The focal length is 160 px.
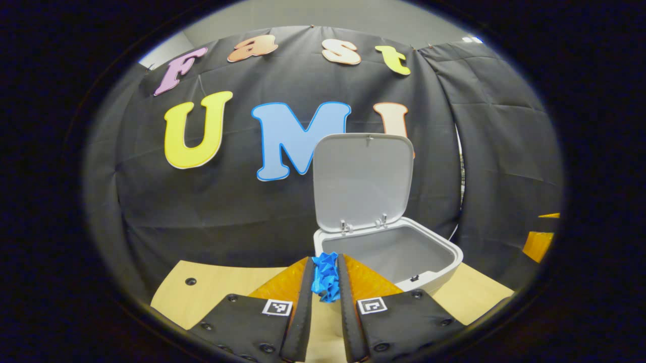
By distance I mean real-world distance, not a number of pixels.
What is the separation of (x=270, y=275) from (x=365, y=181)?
0.48m

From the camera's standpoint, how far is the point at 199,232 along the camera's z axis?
0.50 meters

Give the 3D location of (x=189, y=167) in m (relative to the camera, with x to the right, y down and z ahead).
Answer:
(-0.526, -0.077, 0.468)

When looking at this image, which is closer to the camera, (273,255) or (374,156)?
(374,156)

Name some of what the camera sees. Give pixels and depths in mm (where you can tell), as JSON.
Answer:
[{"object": "grey bin", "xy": [434, 267]}, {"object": "crumpled blue paper", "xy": [325, 277], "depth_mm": 109}]

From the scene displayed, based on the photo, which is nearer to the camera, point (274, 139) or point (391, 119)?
point (274, 139)

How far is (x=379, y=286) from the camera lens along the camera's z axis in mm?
79

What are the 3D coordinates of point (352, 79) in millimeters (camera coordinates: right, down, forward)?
(139, -571, 606)

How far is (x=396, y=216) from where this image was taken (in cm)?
32.3

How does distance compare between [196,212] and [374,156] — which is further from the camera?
[196,212]

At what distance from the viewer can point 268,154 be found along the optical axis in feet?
1.82

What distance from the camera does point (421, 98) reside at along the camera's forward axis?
694 millimetres

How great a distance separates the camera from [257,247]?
57.6 cm

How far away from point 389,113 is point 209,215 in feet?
3.02

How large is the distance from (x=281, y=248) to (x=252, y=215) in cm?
20.0

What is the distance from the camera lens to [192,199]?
1.588ft

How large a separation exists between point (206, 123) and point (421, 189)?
1.05m

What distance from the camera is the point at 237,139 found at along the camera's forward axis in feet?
1.69
